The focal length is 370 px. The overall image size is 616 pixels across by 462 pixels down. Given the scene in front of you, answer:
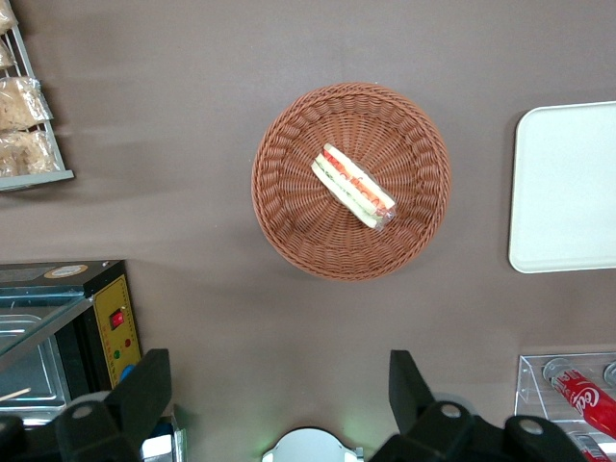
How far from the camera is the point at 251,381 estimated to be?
70.7cm

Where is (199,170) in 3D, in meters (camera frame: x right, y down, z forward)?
(-0.180, -0.106, 0.605)

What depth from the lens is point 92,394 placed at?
1.779ft

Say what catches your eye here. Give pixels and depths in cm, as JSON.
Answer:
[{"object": "basket", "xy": [289, 242], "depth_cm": 59.3}]

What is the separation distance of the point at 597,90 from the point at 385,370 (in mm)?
563

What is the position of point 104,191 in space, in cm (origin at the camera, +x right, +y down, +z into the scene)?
(-34.4, -7.5, 61.9)

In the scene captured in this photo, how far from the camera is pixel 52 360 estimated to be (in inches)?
22.32

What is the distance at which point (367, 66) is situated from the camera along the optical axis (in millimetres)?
556

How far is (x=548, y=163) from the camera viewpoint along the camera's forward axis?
580 mm

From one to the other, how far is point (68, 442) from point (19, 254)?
0.723 m

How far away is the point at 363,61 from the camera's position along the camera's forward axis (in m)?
0.554

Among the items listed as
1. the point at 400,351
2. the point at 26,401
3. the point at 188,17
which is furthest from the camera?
the point at 26,401

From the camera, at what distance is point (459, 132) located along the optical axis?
22.64 inches

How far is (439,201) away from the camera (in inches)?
21.72

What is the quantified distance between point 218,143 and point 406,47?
319mm

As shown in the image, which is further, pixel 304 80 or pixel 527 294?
pixel 527 294

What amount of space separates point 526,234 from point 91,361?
71.2cm

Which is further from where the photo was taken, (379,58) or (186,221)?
(186,221)
